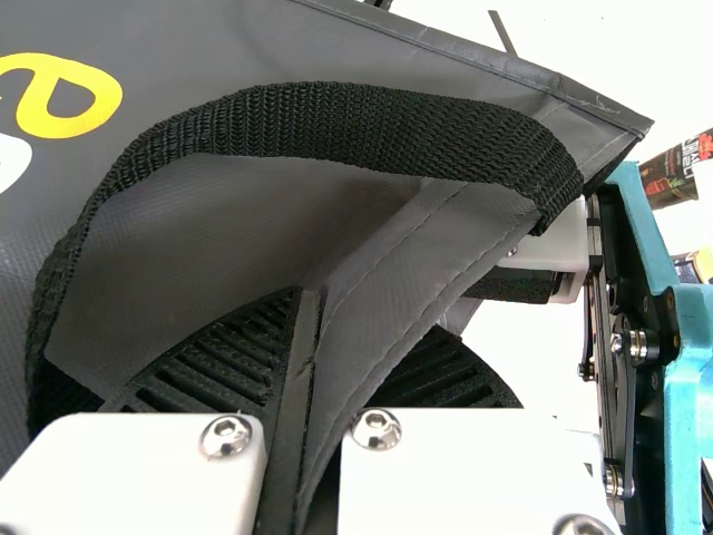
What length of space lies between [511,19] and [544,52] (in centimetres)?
6.1

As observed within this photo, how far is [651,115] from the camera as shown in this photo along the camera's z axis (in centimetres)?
63.9

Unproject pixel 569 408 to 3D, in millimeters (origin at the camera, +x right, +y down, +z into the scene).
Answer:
(217, 150, 438)

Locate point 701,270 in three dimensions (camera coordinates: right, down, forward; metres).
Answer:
(0.403, 0.011, 0.502)

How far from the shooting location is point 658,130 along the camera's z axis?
0.635 meters

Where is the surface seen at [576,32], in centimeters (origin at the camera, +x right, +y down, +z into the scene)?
(31.2, -32.3, 61.1)

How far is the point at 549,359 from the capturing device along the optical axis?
443 millimetres

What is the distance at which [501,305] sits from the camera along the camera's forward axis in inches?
17.22

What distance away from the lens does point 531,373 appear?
0.429 m

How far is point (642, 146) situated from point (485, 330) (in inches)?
16.11

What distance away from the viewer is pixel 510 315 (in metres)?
0.437

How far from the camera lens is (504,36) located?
543 mm

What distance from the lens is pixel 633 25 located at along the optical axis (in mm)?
681

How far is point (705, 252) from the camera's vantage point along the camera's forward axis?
1.663 ft

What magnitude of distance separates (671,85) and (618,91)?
0.126m

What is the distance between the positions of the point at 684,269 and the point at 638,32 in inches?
16.15

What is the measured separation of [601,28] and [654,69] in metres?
0.118
